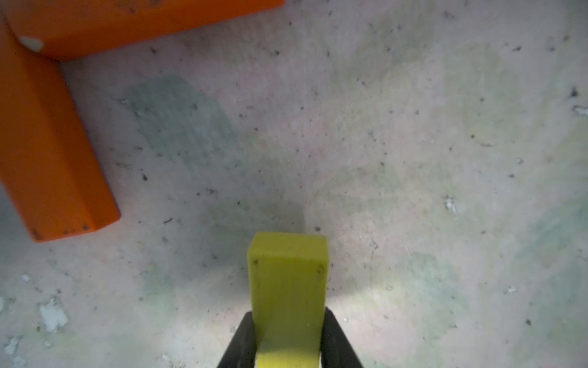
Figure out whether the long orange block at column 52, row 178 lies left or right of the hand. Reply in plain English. Left for the long orange block at column 52, row 178.
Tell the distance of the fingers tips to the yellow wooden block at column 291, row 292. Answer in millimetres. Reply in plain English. Something like 28 millimetres.
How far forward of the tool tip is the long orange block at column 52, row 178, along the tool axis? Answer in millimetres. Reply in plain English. That'd be 9 millimetres.
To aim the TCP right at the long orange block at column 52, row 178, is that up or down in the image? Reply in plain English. Up, in its own frame.
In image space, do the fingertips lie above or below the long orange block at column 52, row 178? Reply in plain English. In the photo, the fingertips are below the long orange block at column 52, row 178.
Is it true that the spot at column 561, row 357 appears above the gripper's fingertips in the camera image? No.
